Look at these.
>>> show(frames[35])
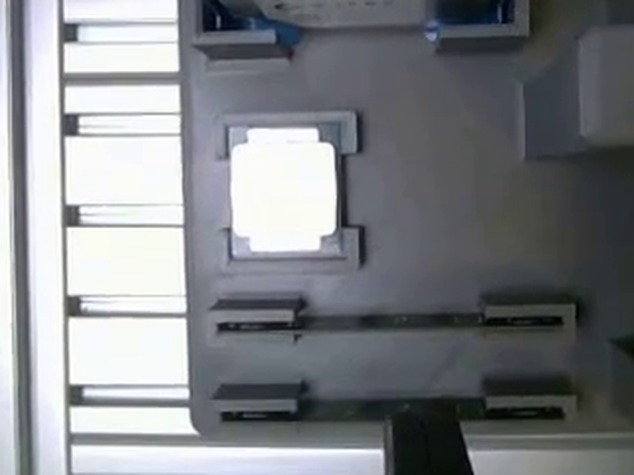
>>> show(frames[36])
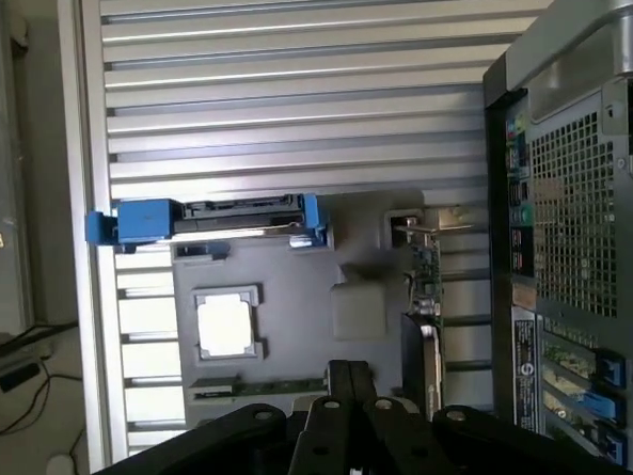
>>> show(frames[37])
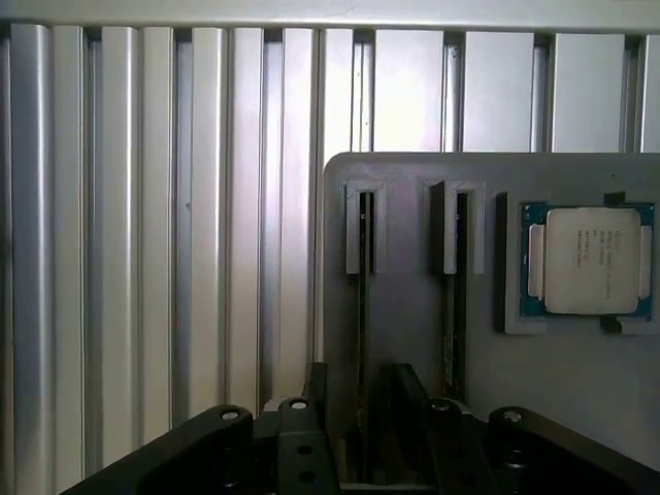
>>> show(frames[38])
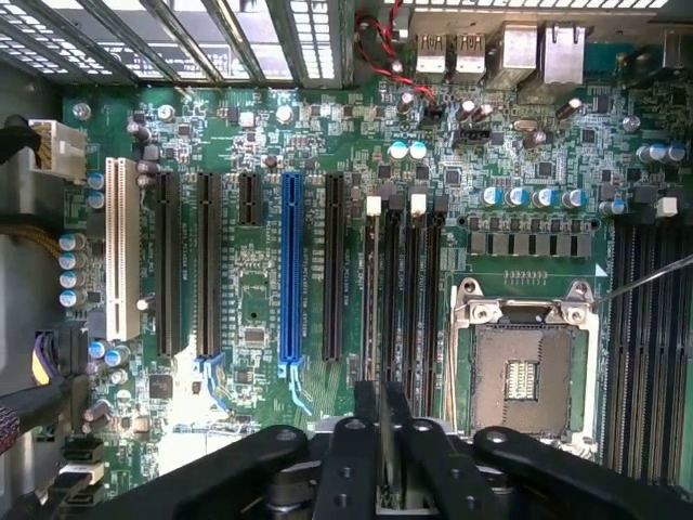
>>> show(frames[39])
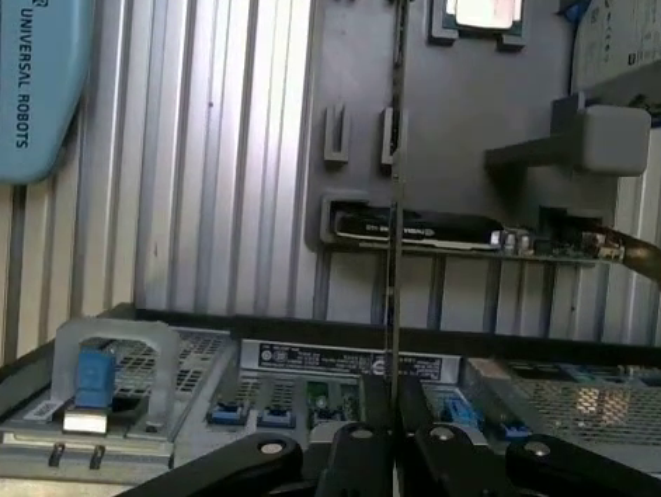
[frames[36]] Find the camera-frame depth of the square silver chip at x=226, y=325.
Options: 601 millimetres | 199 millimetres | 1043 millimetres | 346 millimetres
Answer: 346 millimetres
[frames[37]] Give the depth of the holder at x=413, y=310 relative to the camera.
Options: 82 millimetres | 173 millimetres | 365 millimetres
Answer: 173 millimetres
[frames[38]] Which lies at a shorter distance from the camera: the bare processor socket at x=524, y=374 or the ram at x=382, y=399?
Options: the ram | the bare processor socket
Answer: the ram
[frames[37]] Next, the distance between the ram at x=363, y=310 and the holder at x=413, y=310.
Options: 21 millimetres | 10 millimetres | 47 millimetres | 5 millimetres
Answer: 21 millimetres
